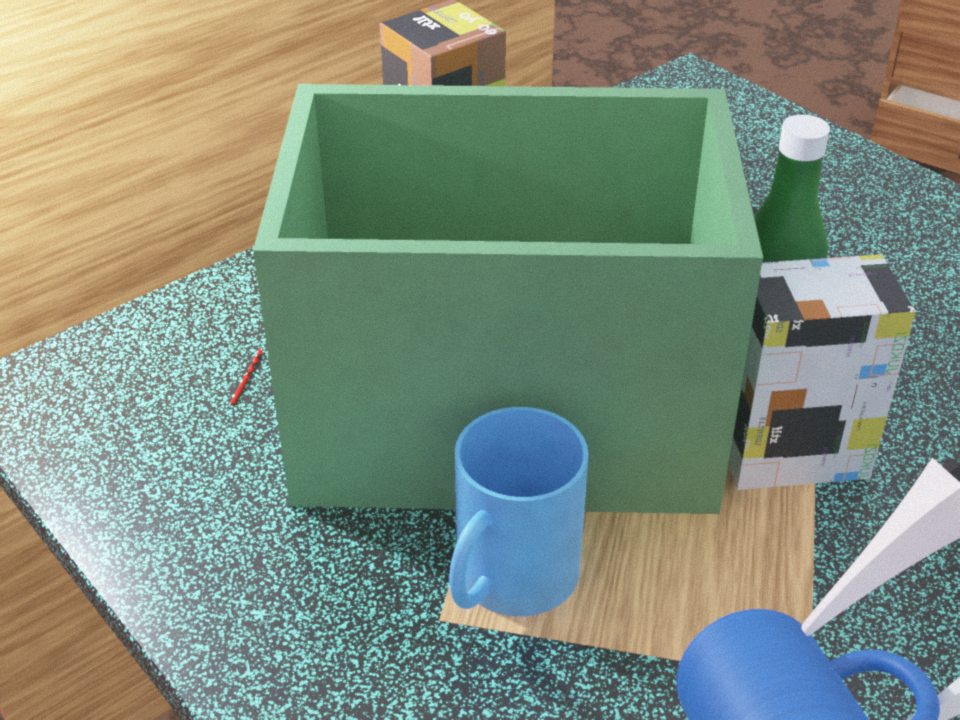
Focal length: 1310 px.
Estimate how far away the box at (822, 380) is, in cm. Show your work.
Real size ≈ 16.5 cm
Opposite edges: (805, 483), (843, 257)
Apparent size = √((843 - 805)² + (483 - 257)²) = 229 px
Depth = focal length × real size / apparent size = 1310 × 16.5 / 229 = 94.4 cm
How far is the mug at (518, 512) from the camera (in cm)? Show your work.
Real size ≈ 13.3 cm
Opposite edges: (514, 615), (523, 407)
Apparent size = √((523 - 514)² + (615 - 407)²) = 208 px
Depth = focal length × real size / apparent size = 1310 × 13.3 / 208 = 83.8 cm
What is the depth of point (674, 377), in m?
0.83
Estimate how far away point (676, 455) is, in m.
0.88
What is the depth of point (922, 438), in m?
0.97
